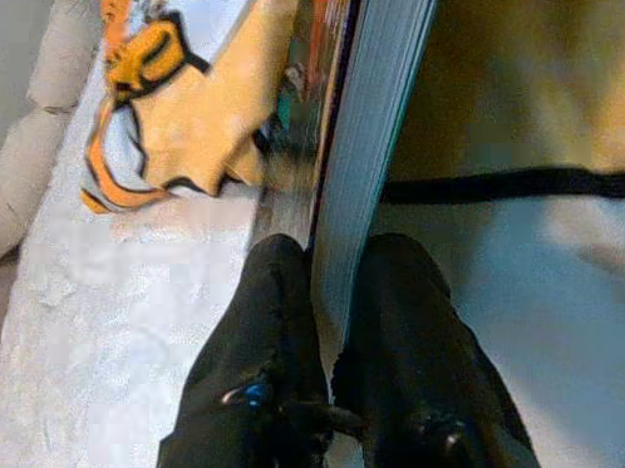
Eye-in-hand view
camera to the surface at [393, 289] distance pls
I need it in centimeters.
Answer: around 7.4 centimeters
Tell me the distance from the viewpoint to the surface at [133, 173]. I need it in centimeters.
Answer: around 30.1 centimeters
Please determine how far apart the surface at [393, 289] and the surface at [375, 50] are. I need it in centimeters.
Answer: around 3.4 centimeters
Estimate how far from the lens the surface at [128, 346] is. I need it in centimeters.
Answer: around 34.7 centimeters
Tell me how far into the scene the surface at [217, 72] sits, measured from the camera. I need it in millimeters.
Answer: around 221 millimeters
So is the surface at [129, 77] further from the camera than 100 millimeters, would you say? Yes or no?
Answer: yes
